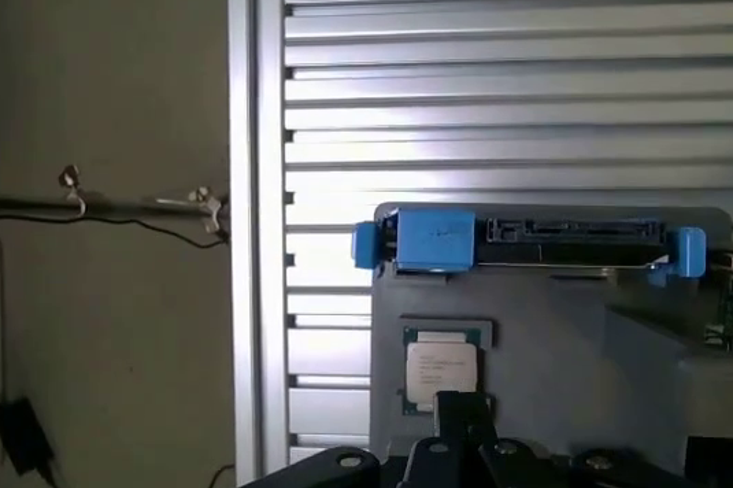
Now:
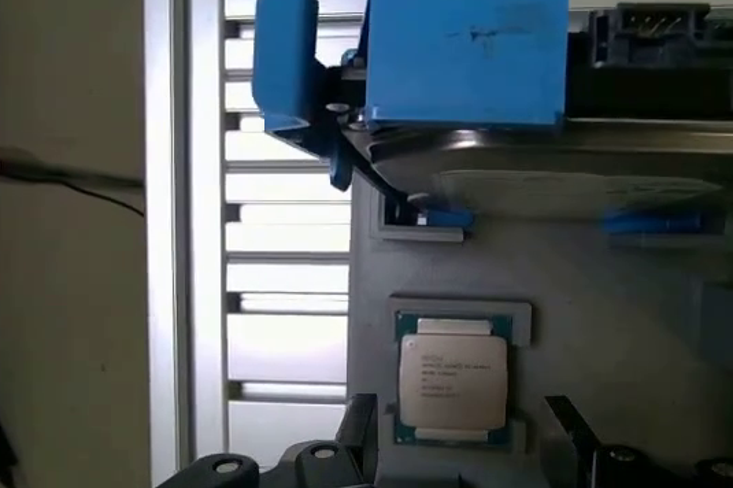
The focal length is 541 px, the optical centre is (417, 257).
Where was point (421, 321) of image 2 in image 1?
[420, 333]
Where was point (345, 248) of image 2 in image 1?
[369, 284]
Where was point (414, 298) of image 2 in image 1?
[415, 318]
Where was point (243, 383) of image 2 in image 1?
[297, 376]
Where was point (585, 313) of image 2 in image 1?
[529, 327]
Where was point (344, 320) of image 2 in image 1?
[368, 332]
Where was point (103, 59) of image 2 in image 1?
[129, 89]
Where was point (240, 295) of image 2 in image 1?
[295, 316]
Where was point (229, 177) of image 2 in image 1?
[288, 236]
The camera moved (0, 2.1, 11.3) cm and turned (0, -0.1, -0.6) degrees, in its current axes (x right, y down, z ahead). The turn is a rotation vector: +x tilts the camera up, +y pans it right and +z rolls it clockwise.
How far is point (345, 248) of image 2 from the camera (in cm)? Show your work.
In image 1: (369, 284)
Lens distortion: small
With the camera's turn undone = (369, 284) rotated by (0, 0.1, 0.6) degrees = (370, 283)
Shift in y = 283 - 248 = 35 px
Pixels from centre = 283 - 257 = 26 px
Depth = (focal length · move down - pixels from centre · move ahead) / shift = (541 · 2.1 - 26 · 11.3) / 35 = (1136.1 - 293.8) / 35 = 842.3 / 35 = 24.1 cm
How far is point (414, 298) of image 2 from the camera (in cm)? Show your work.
In image 1: (415, 318)
Lens distortion: small
With the camera's turn undone = (415, 318) rotated by (0, 0.1, 0.6) degrees = (415, 318)
Shift in y = 318 - 298 = 20 px
Pixels from centre = 318 - 257 = 61 px
Depth = (focal length · move down - pixels from centre · move ahead) / shift = (541 · 2.1 - 61 · 11.3) / 20 = (1136.1 - 689.3) / 20 = 446.8 / 20 = 22.3 cm
